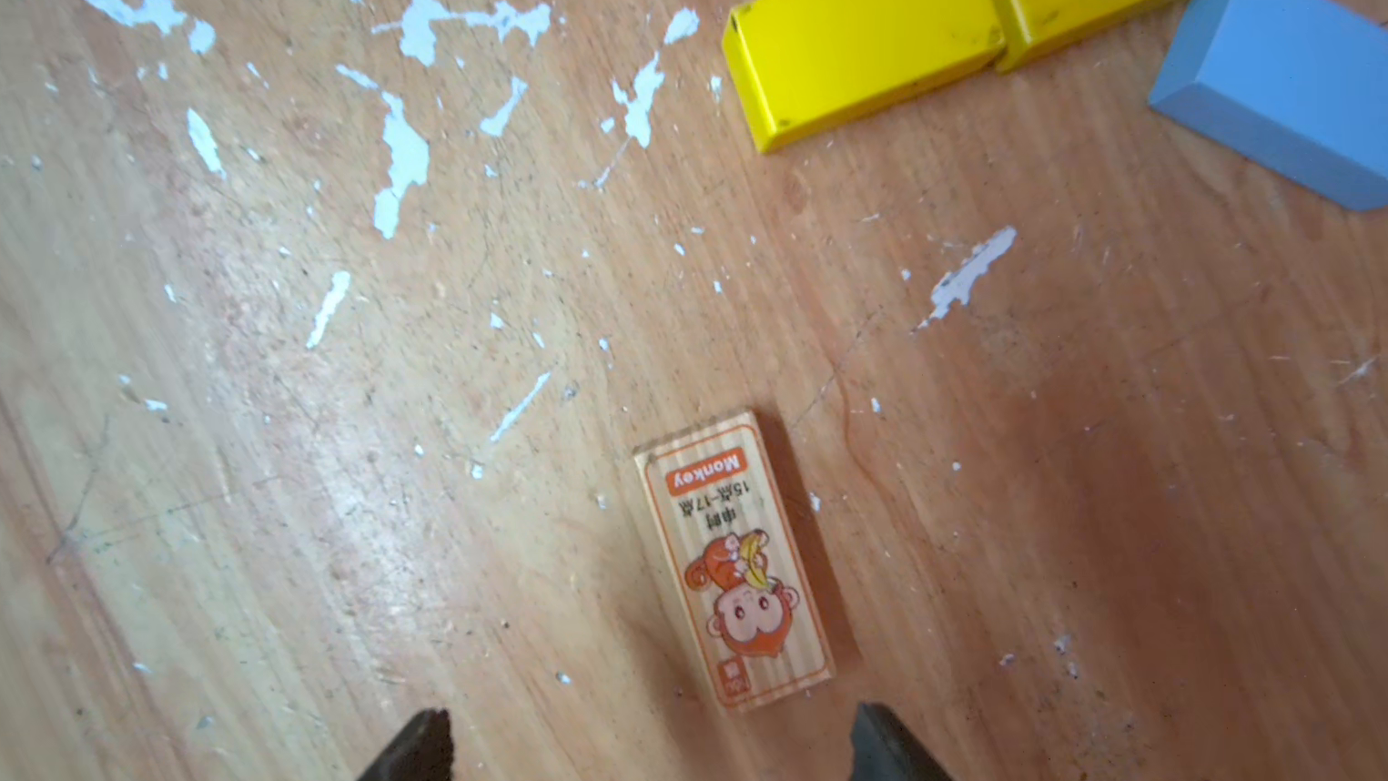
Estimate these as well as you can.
Query: Compared to the monkey block at [740, 584], does the light blue block at [1286, 76] lie to the left or the right in this wrist-camera image?
Result: right
Query: At a 12 millimetres opening, is the monkey block at [740, 584] too wide for the gripper fingers?
Result: yes
Query: Vertical direction only, in the image: which way is the light blue block at [1286, 76] from the monkey block at [740, 584], up or down?
Result: up
Query: With respect to the picture, does the monkey block at [740, 584] head down or up to reach the yellow block at [867, 35]?
Result: up
